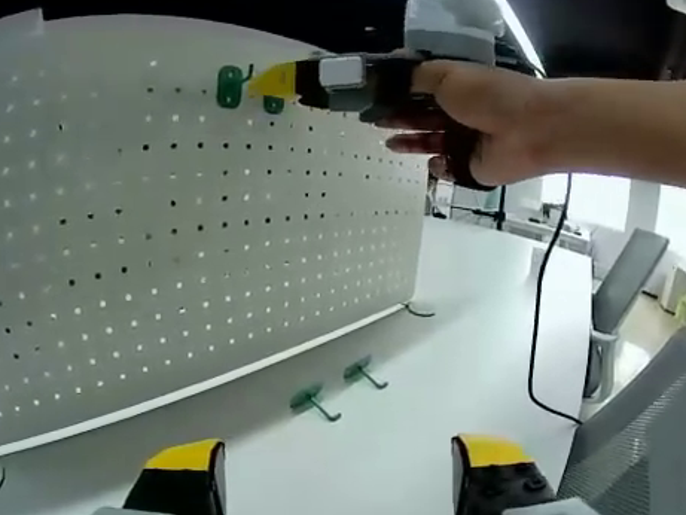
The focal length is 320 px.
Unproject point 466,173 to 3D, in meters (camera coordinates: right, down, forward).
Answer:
(0.093, -0.065, 0.220)

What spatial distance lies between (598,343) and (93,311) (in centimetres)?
103.2

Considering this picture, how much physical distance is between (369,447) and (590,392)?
0.901m

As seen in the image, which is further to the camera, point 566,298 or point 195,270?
point 566,298

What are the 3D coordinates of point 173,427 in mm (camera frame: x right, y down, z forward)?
(-168, 163, 243)

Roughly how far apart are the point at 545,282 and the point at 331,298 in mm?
776

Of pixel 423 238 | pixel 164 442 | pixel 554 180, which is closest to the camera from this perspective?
pixel 164 442

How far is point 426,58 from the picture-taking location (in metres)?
0.178

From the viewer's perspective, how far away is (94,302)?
0.208 metres

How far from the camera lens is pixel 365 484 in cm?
20.9

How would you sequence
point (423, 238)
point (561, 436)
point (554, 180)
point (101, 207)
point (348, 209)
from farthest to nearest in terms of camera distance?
1. point (554, 180)
2. point (423, 238)
3. point (348, 209)
4. point (561, 436)
5. point (101, 207)

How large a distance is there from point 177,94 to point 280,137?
12.0 cm

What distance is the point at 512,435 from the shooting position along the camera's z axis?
260 mm

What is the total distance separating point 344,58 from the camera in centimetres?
18.1

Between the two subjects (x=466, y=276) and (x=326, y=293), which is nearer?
(x=326, y=293)

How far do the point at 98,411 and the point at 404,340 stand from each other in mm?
419

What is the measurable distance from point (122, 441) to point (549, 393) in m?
0.509

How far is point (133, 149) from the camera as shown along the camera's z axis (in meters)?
0.210

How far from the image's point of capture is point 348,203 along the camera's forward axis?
1.348 ft

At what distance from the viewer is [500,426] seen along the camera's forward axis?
27.5cm

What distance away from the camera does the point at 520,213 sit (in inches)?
140.47

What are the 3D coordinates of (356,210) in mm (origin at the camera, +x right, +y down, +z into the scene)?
(18, -64, 424)

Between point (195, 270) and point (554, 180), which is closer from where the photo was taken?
point (195, 270)
